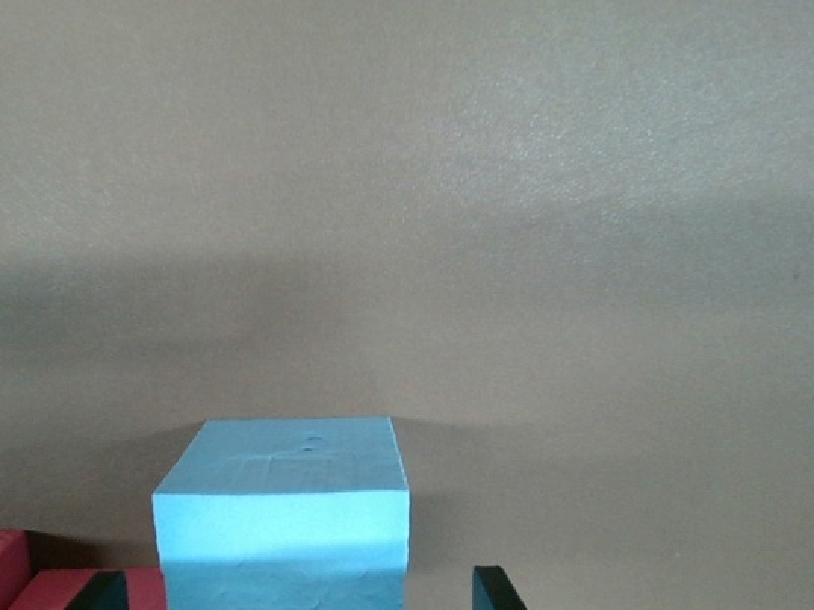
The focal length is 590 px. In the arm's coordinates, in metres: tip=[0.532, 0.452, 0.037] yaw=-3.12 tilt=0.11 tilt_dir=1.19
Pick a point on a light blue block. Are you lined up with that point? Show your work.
Light blue block: at (283, 513)
Spot straight below the gripper: (300, 578)
Error right in the picture ≈ -0.002 m
Error up in the picture ≈ 0.029 m
Picture right, in the arm's axes = (cos(yaw), sin(yaw)) = (cos(-3.12), sin(-3.12)) = (-1.000, -0.022)
Picture up, in the arm's axes = (-sin(yaw), cos(yaw)) = (0.022, -1.000)
Move = error right × picture right + error up × picture up = -0.002 × (-1.000, -0.022) + 0.029 × (0.022, -1.000) = (0.003, -0.029) m
Goal = tip + move = (0.532, 0.452) + (0.003, -0.029) = (0.535, 0.423) m
Distance to move = √(0.003² + (-0.029)²) = 0.029 m
Lined up (within 0.02 m)? 0.029 ≥ 0.02, so no
